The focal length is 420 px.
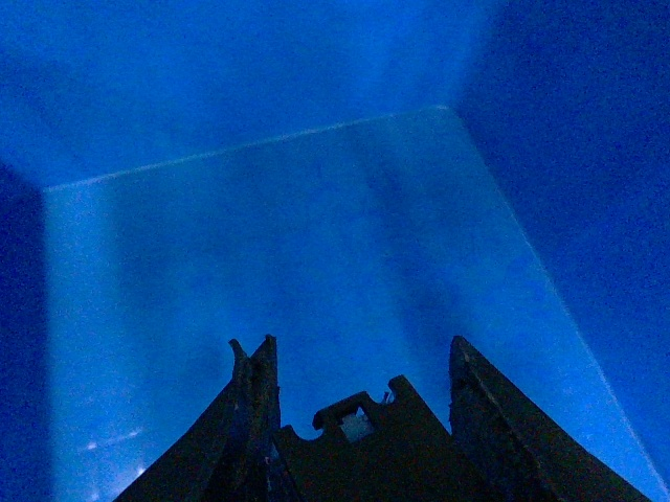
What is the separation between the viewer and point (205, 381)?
0.218 m

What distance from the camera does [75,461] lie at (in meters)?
0.201

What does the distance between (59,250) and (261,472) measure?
0.236 metres

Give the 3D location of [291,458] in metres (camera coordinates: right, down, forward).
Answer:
(-0.008, 0.037, 0.076)

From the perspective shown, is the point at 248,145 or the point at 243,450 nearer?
the point at 243,450

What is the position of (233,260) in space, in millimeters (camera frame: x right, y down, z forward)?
(-60, 3, 249)

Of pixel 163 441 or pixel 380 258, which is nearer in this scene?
pixel 163 441

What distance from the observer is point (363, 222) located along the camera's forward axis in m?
0.264

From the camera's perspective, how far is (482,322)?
9.34 inches

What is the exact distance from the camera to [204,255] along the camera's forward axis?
25.0 cm

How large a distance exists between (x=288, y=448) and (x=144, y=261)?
0.667 ft

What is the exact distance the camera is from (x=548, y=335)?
0.236 m

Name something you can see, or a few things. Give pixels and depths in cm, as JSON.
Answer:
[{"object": "blue box", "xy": [271, 240], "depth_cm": 25.6}]

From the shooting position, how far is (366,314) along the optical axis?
236 mm

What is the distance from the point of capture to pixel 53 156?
0.247 meters

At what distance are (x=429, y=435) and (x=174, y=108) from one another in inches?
9.14

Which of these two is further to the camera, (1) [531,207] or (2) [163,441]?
(1) [531,207]

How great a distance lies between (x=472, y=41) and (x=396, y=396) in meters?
0.246
